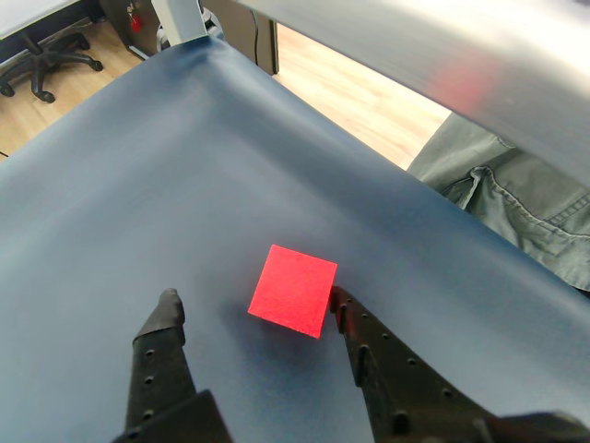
please estimate depth for the point at (x=241, y=216)
I need it in inches. Leave out the unit.
Answer: 6.6
please estimate depth for the point at (x=227, y=223)
I need it in inches. Leave out the unit.
Answer: 6.5
please estimate depth for the point at (x=155, y=250)
I need it in inches. Leave out the unit.
Answer: 6.3
please estimate depth for the point at (x=169, y=178)
I need it in inches. Leave out the unit.
Answer: 7.0
please estimate depth for the point at (x=37, y=373)
I need it in inches. Leave out the unit.
Answer: 5.3
please estimate depth for the point at (x=196, y=301)
I need it in inches. Leave out the unit.
Answer: 5.8
Find the distance between the point at (x=443, y=290) and the point at (x=241, y=216). I need it in inches. Leave out the unit.
Answer: 5.7
Depth reading at the point at (x=443, y=290) in inches? Leave out the unit.
Answer: 5.9
